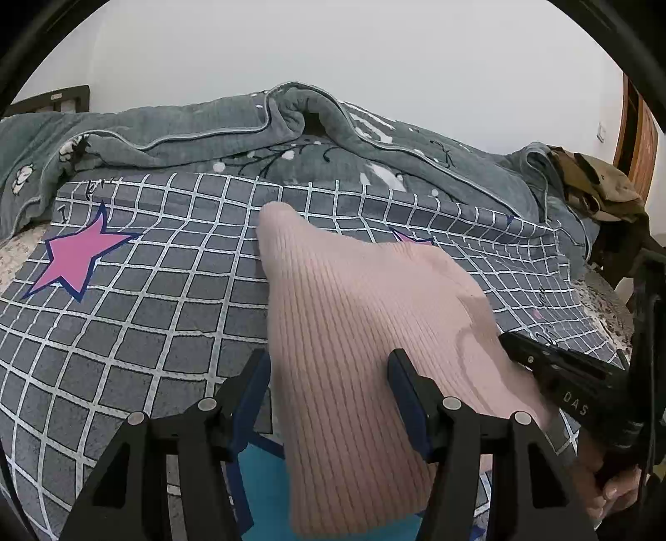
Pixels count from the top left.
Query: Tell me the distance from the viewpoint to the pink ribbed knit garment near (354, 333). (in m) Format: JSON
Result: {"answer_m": 0.132}
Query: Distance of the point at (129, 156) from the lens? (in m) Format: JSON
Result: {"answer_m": 0.269}
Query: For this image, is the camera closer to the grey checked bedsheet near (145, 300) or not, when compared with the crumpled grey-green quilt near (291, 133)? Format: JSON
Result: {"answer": true}
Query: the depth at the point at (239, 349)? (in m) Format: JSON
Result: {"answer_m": 0.174}
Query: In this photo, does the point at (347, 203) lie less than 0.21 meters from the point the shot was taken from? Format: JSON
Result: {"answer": false}
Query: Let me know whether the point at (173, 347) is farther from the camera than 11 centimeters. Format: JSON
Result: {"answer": true}
